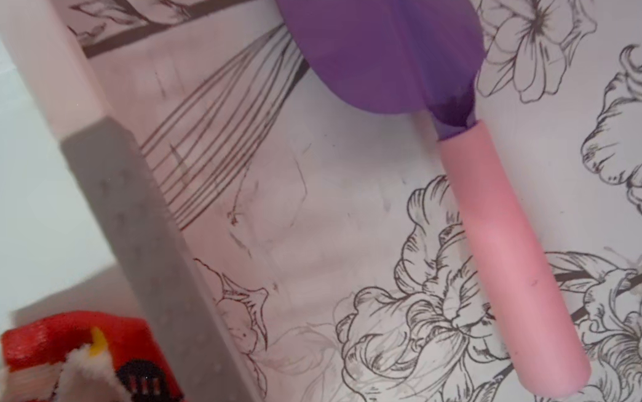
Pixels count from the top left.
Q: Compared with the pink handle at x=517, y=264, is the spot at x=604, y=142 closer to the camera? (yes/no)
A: no
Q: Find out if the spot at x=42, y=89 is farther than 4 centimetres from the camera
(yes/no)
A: yes
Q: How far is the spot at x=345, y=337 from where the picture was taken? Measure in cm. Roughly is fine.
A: 17 centimetres
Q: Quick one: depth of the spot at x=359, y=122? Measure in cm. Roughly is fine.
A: 17 centimetres
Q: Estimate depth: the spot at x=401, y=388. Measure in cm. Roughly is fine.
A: 17 centimetres
